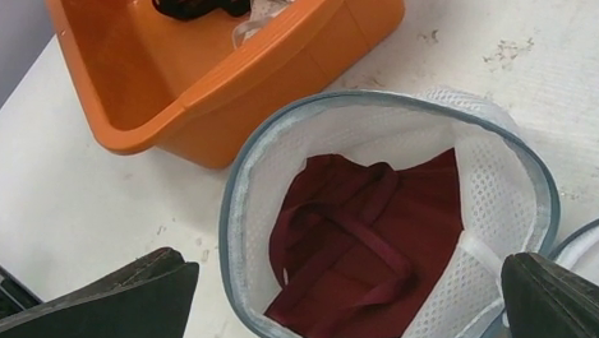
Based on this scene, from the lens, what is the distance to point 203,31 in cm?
59.3

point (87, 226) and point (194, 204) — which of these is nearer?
point (194, 204)

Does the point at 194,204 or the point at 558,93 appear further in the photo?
the point at 194,204

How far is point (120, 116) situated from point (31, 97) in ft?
1.07

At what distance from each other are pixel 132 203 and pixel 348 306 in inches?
11.64

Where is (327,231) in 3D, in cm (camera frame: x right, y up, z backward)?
(1.9, -4.0, -35.4)

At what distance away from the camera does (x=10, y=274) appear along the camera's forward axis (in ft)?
1.88

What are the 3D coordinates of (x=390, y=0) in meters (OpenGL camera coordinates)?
(0.071, 0.131, -0.430)

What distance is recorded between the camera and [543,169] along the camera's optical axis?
267 mm

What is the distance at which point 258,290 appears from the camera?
28.1 cm

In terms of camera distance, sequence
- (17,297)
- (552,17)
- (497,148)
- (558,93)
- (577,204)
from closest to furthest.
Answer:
(497,148) < (577,204) < (558,93) < (552,17) < (17,297)

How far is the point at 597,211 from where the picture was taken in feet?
1.06

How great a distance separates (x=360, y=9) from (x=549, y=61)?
143 mm

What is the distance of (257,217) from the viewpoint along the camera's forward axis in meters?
0.30

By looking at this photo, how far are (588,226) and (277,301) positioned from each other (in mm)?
170

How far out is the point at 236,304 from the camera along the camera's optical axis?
10.51 inches

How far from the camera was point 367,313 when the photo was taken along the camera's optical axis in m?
0.30

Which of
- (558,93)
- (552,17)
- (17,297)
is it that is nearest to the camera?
(558,93)

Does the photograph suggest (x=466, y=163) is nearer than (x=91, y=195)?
Yes

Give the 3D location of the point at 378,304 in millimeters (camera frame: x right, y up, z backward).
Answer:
(44, -75, -301)

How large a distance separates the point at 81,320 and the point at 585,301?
0.291 feet

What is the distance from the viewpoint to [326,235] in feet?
1.16

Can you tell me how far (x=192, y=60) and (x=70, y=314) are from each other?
50.6 centimetres
